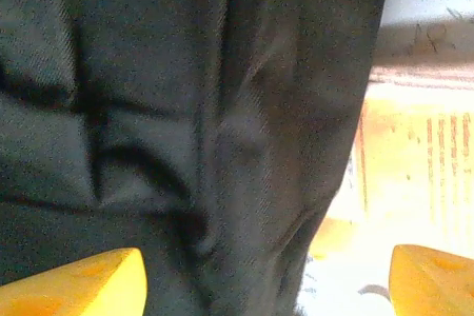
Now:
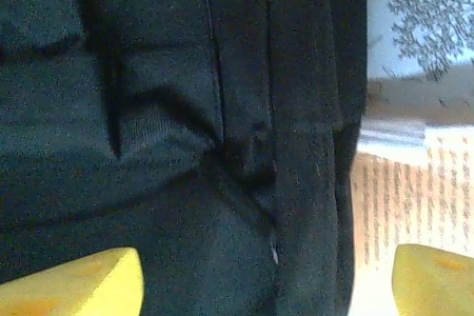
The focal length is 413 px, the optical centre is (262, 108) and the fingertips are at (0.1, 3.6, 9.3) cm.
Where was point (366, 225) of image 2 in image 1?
[431, 182]
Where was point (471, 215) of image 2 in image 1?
out of view
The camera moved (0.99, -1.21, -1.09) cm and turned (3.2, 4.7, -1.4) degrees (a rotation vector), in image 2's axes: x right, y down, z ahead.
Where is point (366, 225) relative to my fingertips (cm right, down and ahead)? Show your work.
Match in image 1: (431, 182)
Lens distortion: small
Without the rotation = (431, 182) rotated by (-3.2, -4.7, 1.4) degrees = (392, 207)
Disparity in x = 392 − 366 = 26 px
Pixels from centre = 392 − 262 = 130 px
Depth = (focal length × move right − pixels from centre × move ahead) ÷ disparity = (413 × 0.99 − 130 × (-1.09)) ÷ 26 = (408.87 − (-141.7)) ÷ 26 = 550.57 ÷ 26 = 21.2 cm
Right of the camera = (x − centre x) × depth ÷ focal length = (366 − 262) × 21.2 ÷ 413 = 5.3 cm
Down from the camera = (y − centre y) × depth ÷ focal length = (225 − 108) × 21.2 ÷ 413 = 6.0 cm
Offset = (right, down, depth) − fingertips = (5.3, 6.0, 21.2) − (0.1, 3.6, 9.3) = (5.2, 2.4, 11.9) cm
Between the fingers? no
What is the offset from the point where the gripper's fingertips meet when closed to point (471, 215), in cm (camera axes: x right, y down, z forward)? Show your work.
Match in image 1: out of view, so can't triangulate
Depth by eye ≈ 18.0 cm
Right of the camera = (x − centre x) × depth ÷ focal length = (471 − 262) × 18.0 ÷ 413 = 9.1 cm
Down from the camera = (y − centre y) × depth ÷ focal length = (215 − 108) × 18.0 ÷ 413 = 4.7 cm
Offset = (right, down, depth) − fingertips = (9.1, 4.7, 18.0) − (0.1, 3.6, 9.3) = (9.0, 1.1, 8.7) cm
Between the fingers? no
